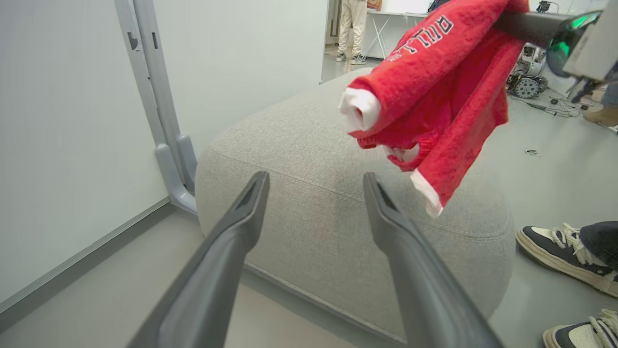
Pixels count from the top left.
### is the camera less than 74 cm away from the seat seen at column 314, row 203
Yep.

### Would you say the grey wall post seen at column 160, row 111 or the spot at pixel column 267, row 42 is farther from the camera? Answer in a sentence.
The spot at pixel column 267, row 42 is further away.

### Find which of the spot at pixel column 132, row 201 and the spot at pixel column 209, row 86 lies farther from the camera. Tell me briefly.
Farther: the spot at pixel column 209, row 86

### How far away from the viewer does the spot at pixel column 277, row 91 sit, in centimetres? Answer in a sentence.
The spot at pixel column 277, row 91 sits about 103 cm away.

### Who is nearer to the camera, the spot at pixel column 182, row 238 or the spot at pixel column 108, row 70? Answer in a sentence.
Pretty sure it's the spot at pixel column 108, row 70.

### What distance is the spot at pixel column 236, row 336 from the camera at, in centimetres? Answer in a sentence.
It's roughly 45 cm from the lens.

### From the seat seen at column 314, row 203, how far is the grey wall post seen at column 160, row 111, in centimetres? Tell me briefly.
approx 50 cm

